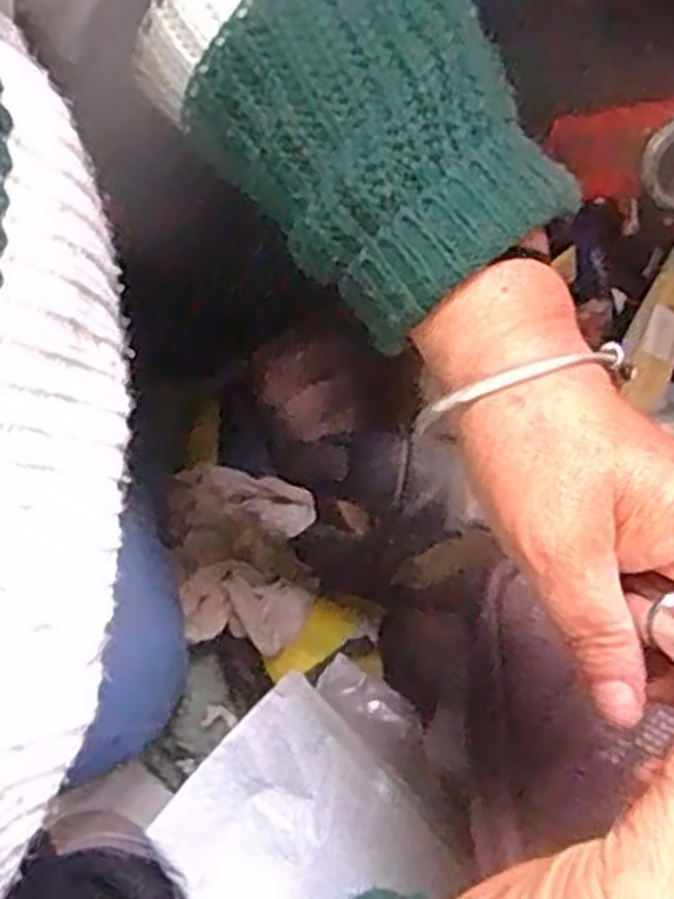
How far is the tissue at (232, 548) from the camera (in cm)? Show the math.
Endpoints: (264, 477), (264, 657)
Actual size ≈ 11.5 cm
Apparent size = 657 − 477 = 180 px
Focal length ≈ 980 px
Depth = focal length × actual size / apparent size = 980 × 11.5 / 180 = 62.6 cm
